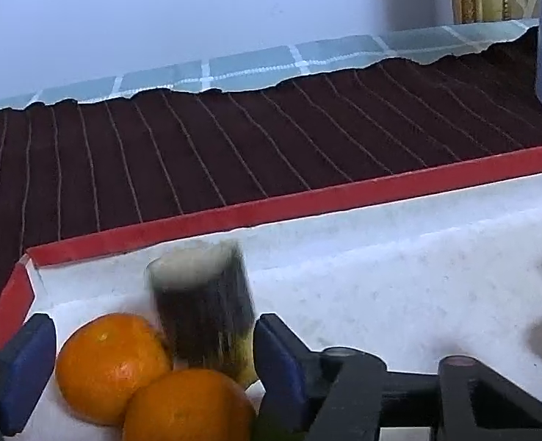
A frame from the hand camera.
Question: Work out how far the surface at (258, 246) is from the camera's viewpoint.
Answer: 251 mm.

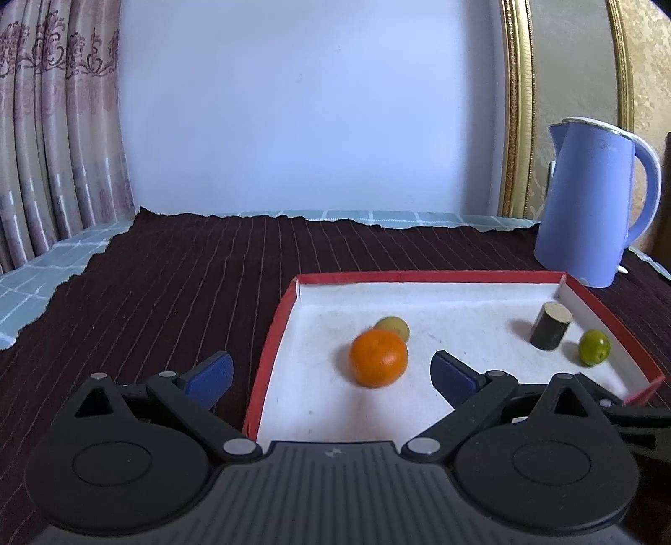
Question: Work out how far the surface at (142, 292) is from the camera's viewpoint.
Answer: 340 mm.

